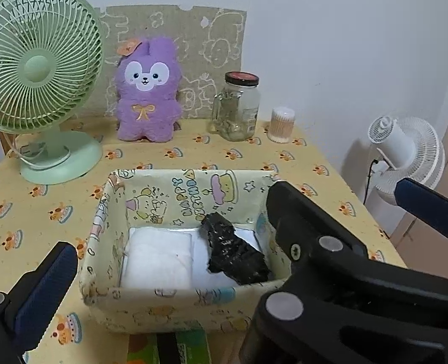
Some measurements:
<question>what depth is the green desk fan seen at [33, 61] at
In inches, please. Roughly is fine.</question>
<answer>That's 9 inches.</answer>
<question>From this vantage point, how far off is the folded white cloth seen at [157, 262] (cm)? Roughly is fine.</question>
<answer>The depth is 26 centimeters.</answer>
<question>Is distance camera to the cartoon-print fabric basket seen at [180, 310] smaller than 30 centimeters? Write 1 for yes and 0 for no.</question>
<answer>1</answer>
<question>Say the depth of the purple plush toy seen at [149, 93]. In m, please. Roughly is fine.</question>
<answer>Around 0.47 meters.</answer>
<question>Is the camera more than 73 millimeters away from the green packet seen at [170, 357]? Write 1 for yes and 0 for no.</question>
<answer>1</answer>
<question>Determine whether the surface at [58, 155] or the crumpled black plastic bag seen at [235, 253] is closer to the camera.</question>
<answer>The closer one is the crumpled black plastic bag seen at [235, 253].</answer>
